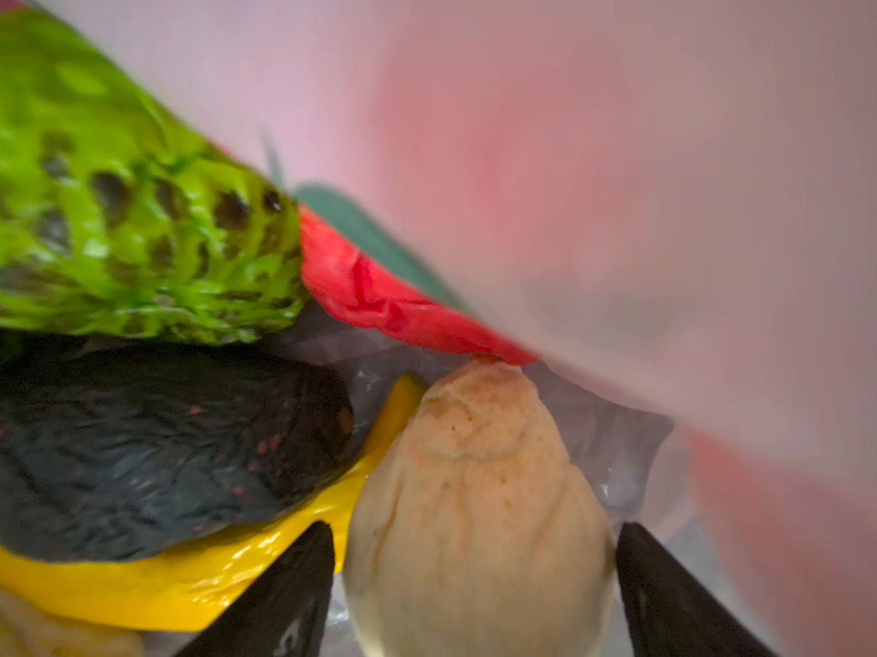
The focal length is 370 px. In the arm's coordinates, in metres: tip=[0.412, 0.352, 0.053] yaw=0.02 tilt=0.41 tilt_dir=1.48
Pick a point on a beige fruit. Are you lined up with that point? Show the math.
Beige fruit: at (474, 455)
Where the gripper would land: (485, 539)
Gap right in the picture ≈ -0.003 m
Gap up in the picture ≈ 0.024 m
Picture right, in the arm's axes = (cos(yaw), sin(yaw)) = (cos(0.02), sin(0.02)) = (1.000, 0.020)
Picture up, in the arm's axes = (-sin(yaw), cos(yaw)) = (-0.020, 1.000)
Move = gap right × picture right + gap up × picture up = -0.003 × (1.000, 0.020) + 0.024 × (-0.020, 1.000) = (-0.003, 0.024) m
Goal = tip + move = (0.412, 0.352) + (-0.003, 0.024) = (0.409, 0.376) m
Distance to move = √((-0.003)² + 0.024²) = 0.024 m
Lined up (within 0.02 m)? 0.024 ≥ 0.02, so no
